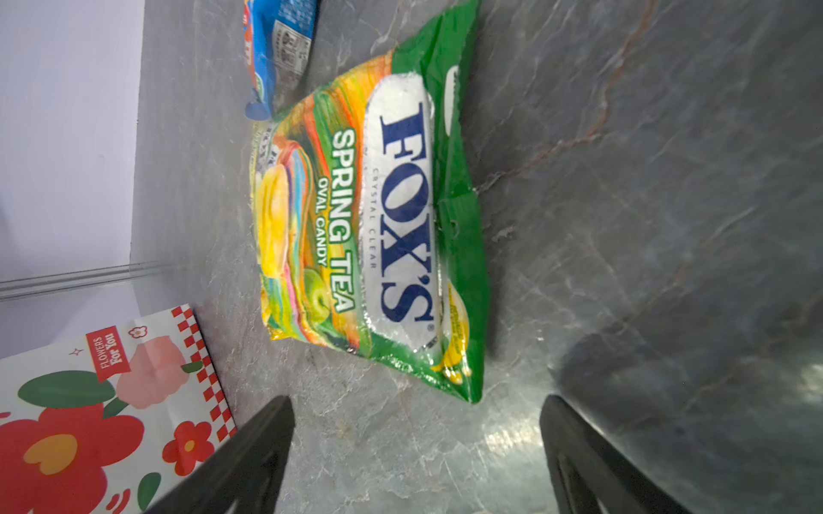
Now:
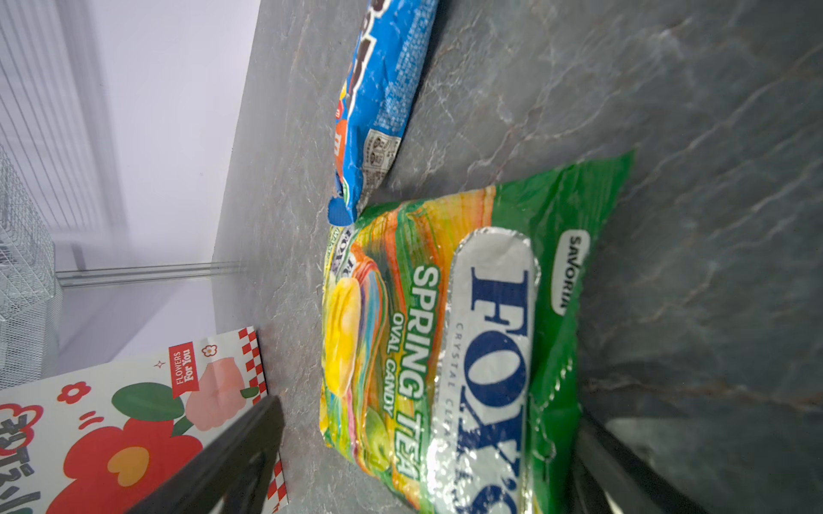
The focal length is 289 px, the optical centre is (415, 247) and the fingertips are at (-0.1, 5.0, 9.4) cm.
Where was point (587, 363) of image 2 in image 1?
[471, 176]
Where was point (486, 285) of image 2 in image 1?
[393, 127]
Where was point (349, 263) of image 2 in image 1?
[273, 154]
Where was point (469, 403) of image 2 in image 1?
[388, 225]
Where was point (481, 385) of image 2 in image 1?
[396, 208]
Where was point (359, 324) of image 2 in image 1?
[288, 200]
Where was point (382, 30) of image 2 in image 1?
out of view
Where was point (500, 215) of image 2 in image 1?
[398, 64]
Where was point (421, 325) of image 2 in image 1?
[343, 181]
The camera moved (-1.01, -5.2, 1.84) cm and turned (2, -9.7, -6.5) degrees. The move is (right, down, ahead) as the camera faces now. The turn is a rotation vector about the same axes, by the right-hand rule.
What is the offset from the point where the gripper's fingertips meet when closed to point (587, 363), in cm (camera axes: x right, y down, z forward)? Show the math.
Match in image 1: (471, 176)
Lens distortion: small
Corrected for the turn = (471, 176) rotated by (-2, 9.7, 6.5) degrees = (531, 193)
Shift in y = 193 - 363 = -170 px
Pixels from centre = 193 - 247 = -54 px
Depth = (focal length * move down - pixels from centre * move ahead) / shift = (289 * (-5.2) - (-54) * 1.84) / (-170) = (-1502.8 - (-99.36)) / (-170) = -1403.44 / (-170) = 8.3 cm
Right of the camera: about 4.9 cm
Down from the camera: about 3.1 cm
From the fingertips = (right, down, depth) - fingertips = (4.9, 3.1, 8.3) - (-0.1, 5.0, 9.4) = (5.0, -1.9, -1.1) cm
Is that point where the fingertips would close? no
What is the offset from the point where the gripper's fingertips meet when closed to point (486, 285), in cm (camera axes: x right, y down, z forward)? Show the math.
Match in image 1: (393, 127)
Lens distortion: small
Corrected for the turn = (393, 127) rotated by (-2, 9.7, 6.5) degrees = (455, 139)
Shift in y = 139 - 285 = -146 px
Pixels from centre = 139 - 247 = -108 px
Depth = (focal length * move down - pixels from centre * move ahead) / shift = (289 * (-5.2) - (-108) * 1.84) / (-146) = (-1502.8 - (-198.72)) / (-146) = -1304.08 / (-146) = 8.9 cm
Right of the camera = (x - centre x) * depth / focal length = (486 - 415) * 8.9 / 289 = 2.2 cm
Down from the camera = (y - centre y) * depth / focal length = (285 - 247) * 8.9 / 289 = 1.2 cm
From the fingertips = (right, down, depth) - fingertips = (2.2, 1.2, 8.9) - (-0.1, 5.0, 9.4) = (2.3, -3.8, -0.5) cm
Is that point where the fingertips would close? no
